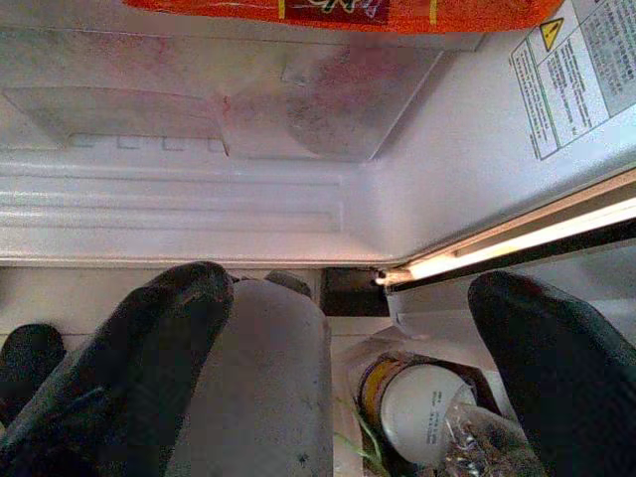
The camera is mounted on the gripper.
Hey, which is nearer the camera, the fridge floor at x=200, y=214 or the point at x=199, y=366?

the point at x=199, y=366

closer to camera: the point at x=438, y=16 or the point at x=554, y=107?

the point at x=438, y=16

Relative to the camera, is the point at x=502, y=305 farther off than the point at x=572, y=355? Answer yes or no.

yes

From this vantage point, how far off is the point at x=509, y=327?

8.8 centimeters

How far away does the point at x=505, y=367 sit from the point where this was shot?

9.0 centimeters

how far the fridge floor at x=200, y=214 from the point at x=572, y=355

38.9 centimeters

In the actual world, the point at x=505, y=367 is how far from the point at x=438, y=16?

13.3 centimeters

